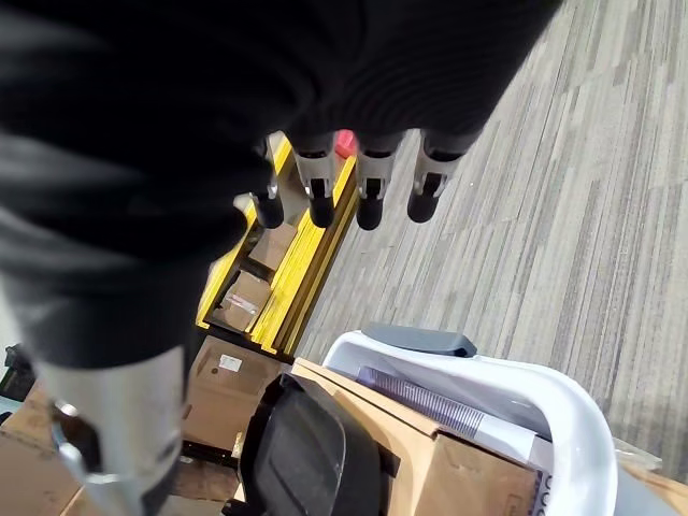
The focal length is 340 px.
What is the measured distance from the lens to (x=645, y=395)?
557 mm

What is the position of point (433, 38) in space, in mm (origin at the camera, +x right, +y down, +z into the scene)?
(21, -47, 68)

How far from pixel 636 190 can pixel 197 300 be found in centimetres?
95.3

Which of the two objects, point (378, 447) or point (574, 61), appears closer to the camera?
point (378, 447)

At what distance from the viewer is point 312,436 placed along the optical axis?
12.76 inches

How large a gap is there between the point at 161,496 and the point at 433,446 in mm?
188

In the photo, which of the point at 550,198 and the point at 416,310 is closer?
the point at 550,198

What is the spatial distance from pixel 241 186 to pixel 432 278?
3.853 ft

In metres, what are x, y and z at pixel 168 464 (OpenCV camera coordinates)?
(-0.041, 0.049, 0.088)

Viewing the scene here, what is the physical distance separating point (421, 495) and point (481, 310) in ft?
2.634

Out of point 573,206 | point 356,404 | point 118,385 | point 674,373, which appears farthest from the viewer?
point 573,206

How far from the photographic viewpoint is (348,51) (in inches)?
2.64

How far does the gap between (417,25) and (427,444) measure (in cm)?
24.1

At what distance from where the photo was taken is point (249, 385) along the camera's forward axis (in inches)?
71.22

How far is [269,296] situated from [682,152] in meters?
1.558

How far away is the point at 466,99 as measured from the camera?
0.089 metres

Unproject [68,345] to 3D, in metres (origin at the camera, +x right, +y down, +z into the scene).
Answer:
(-0.050, 0.014, 0.066)

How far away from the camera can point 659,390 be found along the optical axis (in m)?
0.543

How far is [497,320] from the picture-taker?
0.878 metres

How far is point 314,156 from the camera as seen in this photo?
133mm

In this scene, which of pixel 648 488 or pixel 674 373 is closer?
pixel 648 488

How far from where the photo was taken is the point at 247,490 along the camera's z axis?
363 mm

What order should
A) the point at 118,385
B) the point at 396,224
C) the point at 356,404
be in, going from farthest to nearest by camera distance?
the point at 396,224
the point at 356,404
the point at 118,385
